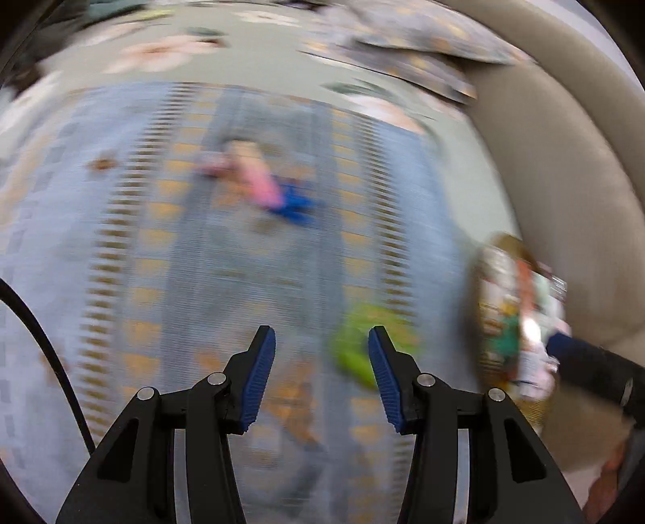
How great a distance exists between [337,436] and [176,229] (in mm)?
222

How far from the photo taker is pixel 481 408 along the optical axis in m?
0.062

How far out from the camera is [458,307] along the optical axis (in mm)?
270

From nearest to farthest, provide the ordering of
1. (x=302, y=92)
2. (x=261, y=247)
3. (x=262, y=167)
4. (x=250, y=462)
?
1. (x=250, y=462)
2. (x=261, y=247)
3. (x=262, y=167)
4. (x=302, y=92)

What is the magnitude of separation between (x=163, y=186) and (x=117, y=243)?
0.068 metres

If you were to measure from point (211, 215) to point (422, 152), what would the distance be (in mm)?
339

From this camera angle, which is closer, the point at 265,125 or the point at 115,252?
the point at 115,252

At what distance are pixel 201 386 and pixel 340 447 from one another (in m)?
0.162

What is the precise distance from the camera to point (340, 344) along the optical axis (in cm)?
20.4

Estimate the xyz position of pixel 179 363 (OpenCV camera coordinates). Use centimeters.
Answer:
(-10.3, 6.9, 15.3)

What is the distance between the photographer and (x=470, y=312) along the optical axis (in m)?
0.275

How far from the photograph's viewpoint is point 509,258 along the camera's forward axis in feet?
0.818

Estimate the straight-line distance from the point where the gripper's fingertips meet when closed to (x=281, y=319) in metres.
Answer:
0.070

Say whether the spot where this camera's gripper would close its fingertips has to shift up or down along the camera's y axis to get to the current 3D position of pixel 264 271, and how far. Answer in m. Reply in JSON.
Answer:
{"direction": "up", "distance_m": 0.034}

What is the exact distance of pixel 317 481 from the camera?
154mm

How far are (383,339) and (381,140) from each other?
0.317 metres

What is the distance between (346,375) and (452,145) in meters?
0.488

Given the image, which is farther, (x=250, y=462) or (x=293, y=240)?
(x=293, y=240)

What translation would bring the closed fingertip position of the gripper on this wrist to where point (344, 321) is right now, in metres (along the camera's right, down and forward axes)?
(0.021, 0.010, 0.082)

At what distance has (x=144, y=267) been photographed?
164 millimetres

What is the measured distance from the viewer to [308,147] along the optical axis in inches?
10.49

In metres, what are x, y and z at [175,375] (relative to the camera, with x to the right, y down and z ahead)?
(-0.106, 0.078, 0.148)

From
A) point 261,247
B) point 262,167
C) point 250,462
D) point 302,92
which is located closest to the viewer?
point 250,462

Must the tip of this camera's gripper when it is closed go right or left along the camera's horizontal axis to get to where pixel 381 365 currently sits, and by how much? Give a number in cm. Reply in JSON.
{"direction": "right", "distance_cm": 2.5}

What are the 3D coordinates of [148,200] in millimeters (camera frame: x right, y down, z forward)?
(-156, -63, 179)

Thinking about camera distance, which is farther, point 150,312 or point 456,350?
point 456,350

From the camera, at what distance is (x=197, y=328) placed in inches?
6.56
